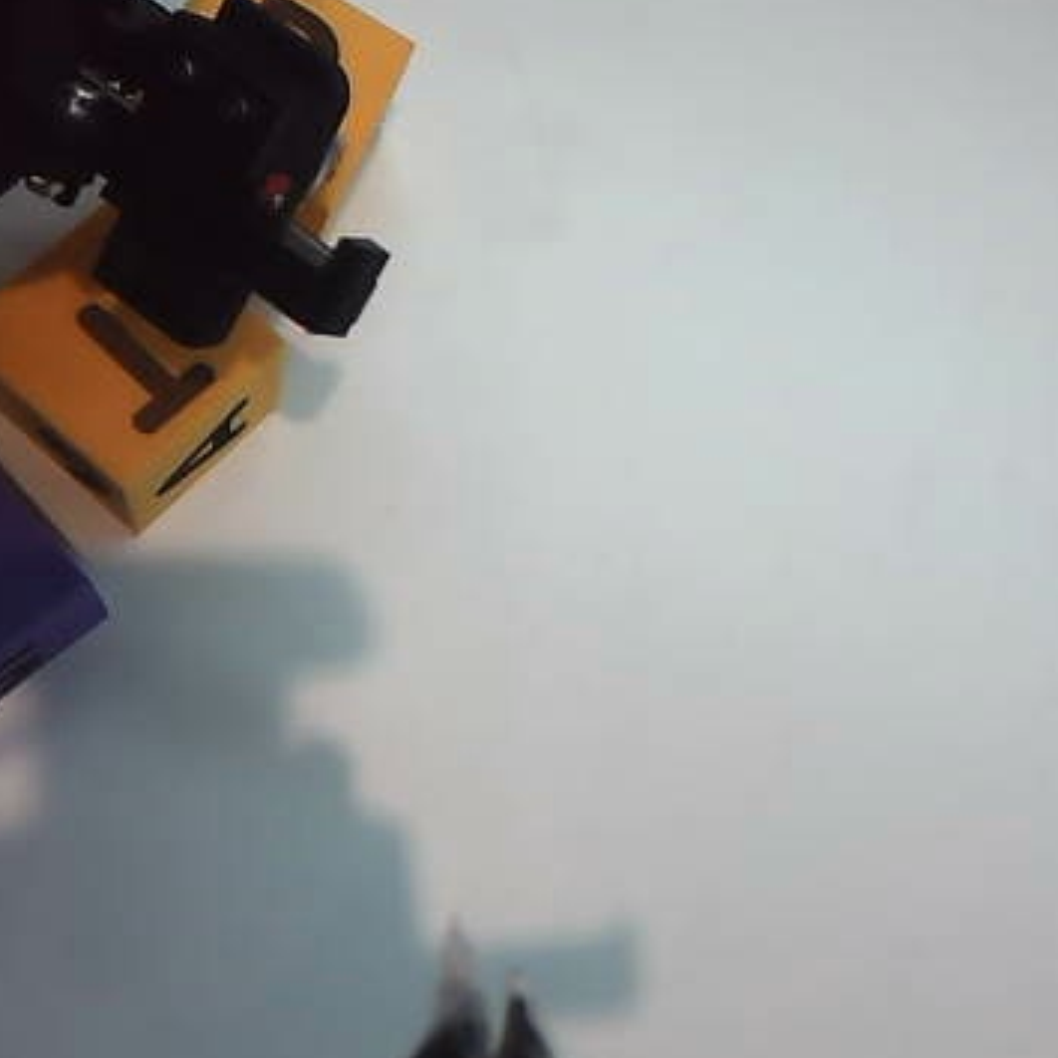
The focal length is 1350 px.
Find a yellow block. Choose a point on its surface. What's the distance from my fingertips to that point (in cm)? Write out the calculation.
Where the fingertips would meet: pixel (491, 1029), depth: about 9.6 cm
Yellow block: pixel (132, 407), depth: about 30.2 cm
Forward = object depth - fingertip depth = 30.2 - 9.6 = 20.6 cm
Right of the fingertips: about -9.9 cm
Down from the fingertips: about -5.8 cm
Distance = sqrt(forward^2 + right^2 + down^2) = sqrt(20.6^2 + (-9.9)^2 + (-5.8)^2) = 23.6 cm
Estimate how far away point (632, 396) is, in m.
0.390
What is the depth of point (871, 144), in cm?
43.2
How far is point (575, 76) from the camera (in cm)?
40.8
